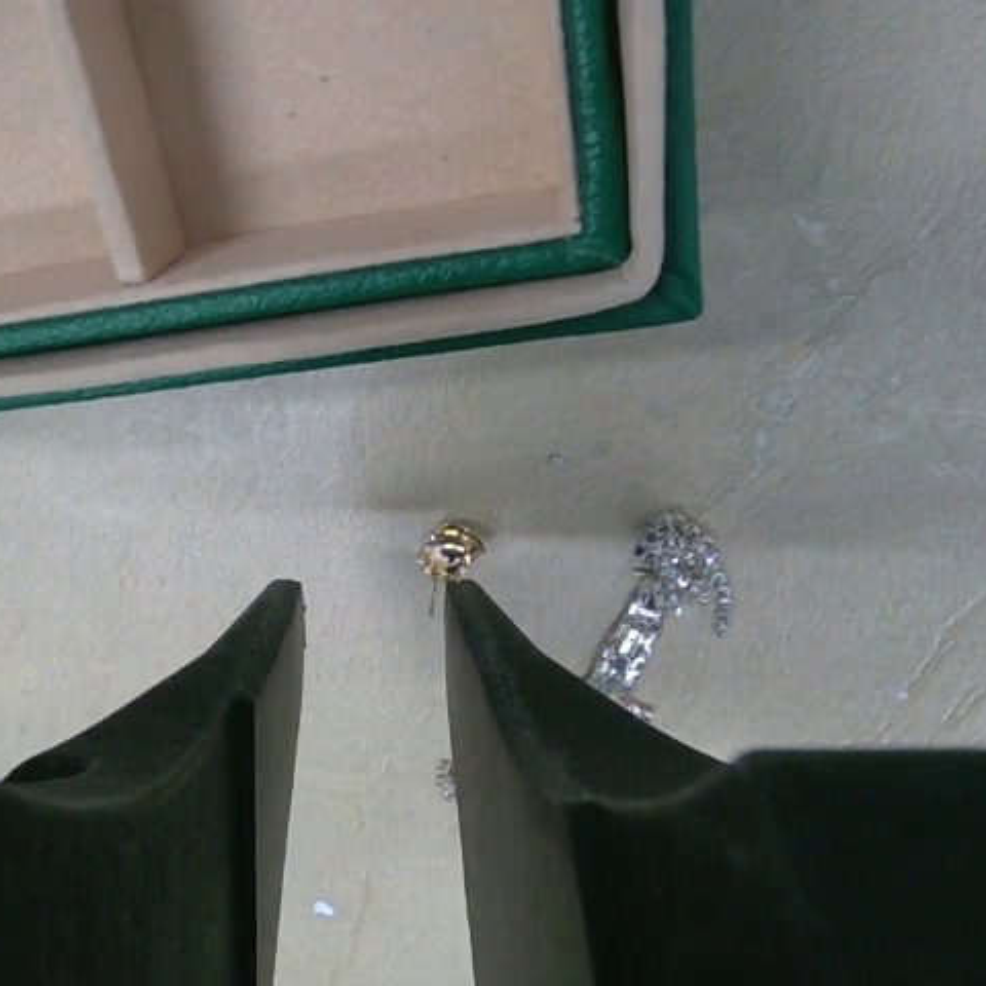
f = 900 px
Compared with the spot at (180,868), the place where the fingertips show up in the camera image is higher.
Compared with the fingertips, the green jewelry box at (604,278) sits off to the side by 2.1 centimeters to the right.
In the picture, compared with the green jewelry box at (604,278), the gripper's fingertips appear lower.
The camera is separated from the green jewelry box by 7.9 centimeters.
